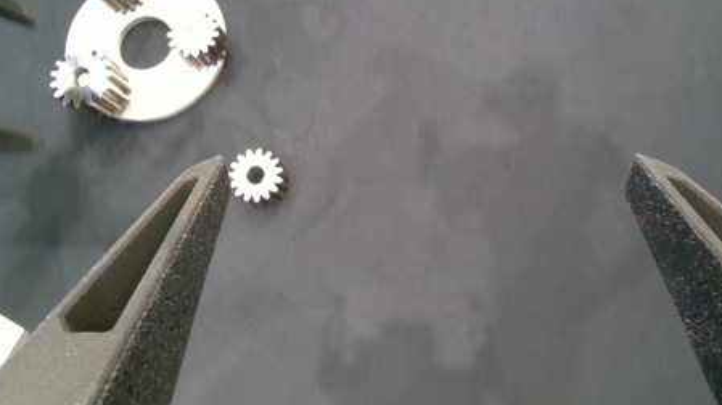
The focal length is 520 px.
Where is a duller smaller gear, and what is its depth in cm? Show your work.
Position in the image: (200, 37)
Edge pixels: (179, 52), (226, 33)
Size in the image = sqrt((226 - 179)^2 + (52 - 33)^2) = 51 px
Physical size: about 4.1 cm
Depth = focal length * physical size / size in the image = 520 * 4.1 / 51 = 41.8 cm
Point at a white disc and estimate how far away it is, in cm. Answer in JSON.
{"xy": [171, 84], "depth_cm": 43.7}
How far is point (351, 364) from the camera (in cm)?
39.5
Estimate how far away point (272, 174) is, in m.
0.399
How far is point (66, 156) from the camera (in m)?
0.436
